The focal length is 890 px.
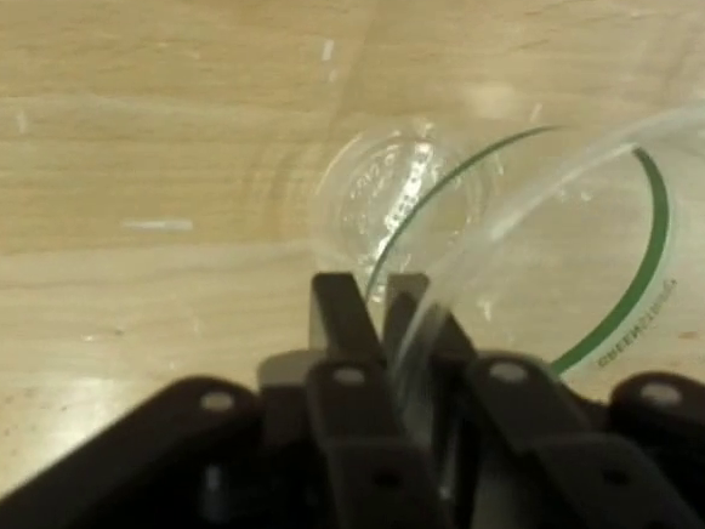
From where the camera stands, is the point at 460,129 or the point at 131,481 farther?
the point at 460,129

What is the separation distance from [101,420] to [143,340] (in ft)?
0.100

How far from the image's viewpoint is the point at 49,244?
0.769ft

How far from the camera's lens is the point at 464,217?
0.249 meters

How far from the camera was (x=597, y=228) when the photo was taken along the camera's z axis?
10.06 inches

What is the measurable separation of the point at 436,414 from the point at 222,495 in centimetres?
4.0

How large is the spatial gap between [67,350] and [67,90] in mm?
75

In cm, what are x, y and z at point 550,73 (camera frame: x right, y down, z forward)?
(4.9, -4.8, 23.6)

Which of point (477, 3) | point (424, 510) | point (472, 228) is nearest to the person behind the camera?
point (424, 510)

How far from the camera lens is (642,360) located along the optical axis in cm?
27.5

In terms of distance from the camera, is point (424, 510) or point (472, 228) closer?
point (424, 510)

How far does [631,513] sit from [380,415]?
0.032 meters

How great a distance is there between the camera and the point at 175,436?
4.25 inches

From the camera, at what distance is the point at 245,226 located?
0.789 ft

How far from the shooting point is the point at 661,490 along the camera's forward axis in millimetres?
96

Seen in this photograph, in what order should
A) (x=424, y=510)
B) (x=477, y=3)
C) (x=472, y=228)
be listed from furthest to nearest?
(x=472, y=228) > (x=477, y=3) > (x=424, y=510)

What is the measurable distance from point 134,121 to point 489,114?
0.091 meters

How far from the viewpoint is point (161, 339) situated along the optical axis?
0.250m

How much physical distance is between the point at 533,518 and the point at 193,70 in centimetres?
15.5

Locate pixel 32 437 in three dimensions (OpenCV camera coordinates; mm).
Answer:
(-97, 52, 258)

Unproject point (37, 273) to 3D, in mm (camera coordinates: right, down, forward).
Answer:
(-87, 2, 237)

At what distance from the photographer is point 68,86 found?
21.9 centimetres
